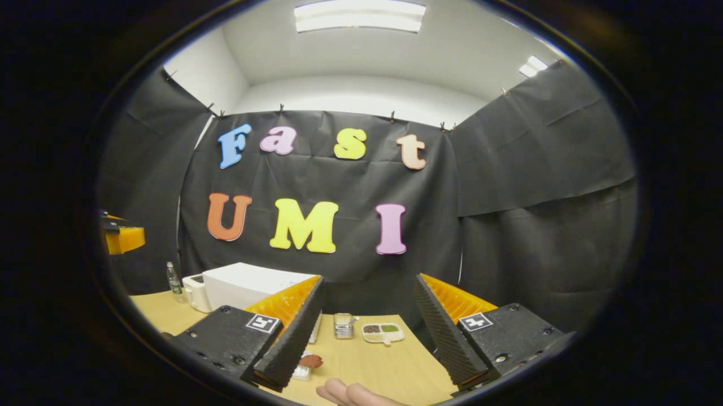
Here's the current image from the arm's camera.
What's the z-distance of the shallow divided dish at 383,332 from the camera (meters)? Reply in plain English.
In camera coordinates, the shallow divided dish at 383,332 has a depth of 0.588 meters.
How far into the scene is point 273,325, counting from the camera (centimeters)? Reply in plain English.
The distance between the lens and point 273,325 is 6.6 centimeters.
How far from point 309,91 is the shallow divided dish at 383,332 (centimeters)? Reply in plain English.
The 3D distance between the shallow divided dish at 383,332 and point 309,91 comes to 220.3 centimeters.
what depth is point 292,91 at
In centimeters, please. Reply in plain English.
The camera is separated from point 292,91 by 142.9 centimeters.
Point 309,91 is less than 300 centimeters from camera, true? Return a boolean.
true
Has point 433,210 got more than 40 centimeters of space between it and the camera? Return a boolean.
true
